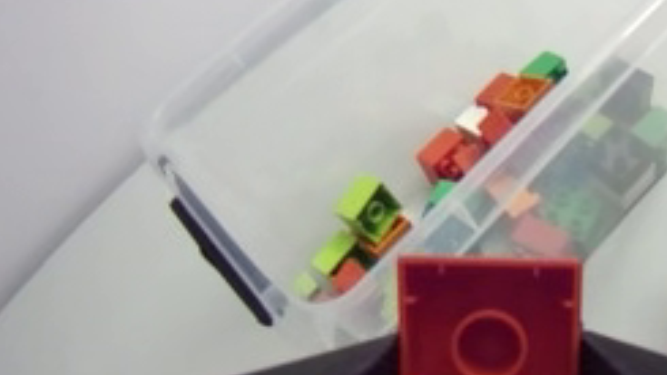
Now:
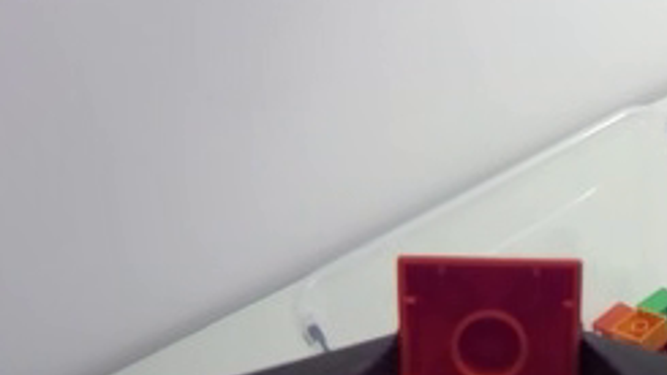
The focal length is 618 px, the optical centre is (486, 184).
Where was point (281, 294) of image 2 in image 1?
[170, 143]
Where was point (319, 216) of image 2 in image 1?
[191, 53]
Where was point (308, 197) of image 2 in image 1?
[175, 36]
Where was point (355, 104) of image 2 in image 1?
out of view
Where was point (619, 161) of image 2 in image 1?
out of view
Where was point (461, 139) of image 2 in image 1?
out of view
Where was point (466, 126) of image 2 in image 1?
out of view
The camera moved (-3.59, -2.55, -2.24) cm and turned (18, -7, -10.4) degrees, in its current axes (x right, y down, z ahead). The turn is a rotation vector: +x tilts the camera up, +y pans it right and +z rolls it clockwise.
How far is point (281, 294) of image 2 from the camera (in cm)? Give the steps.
Same point in image 1: (170, 143)
Lens distortion: too large to triangulate
Estimated depth ~ 61.1 cm
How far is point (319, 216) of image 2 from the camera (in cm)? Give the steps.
Same point in image 1: (191, 53)
Lens distortion: too large to triangulate
Estimated depth ~ 63.3 cm
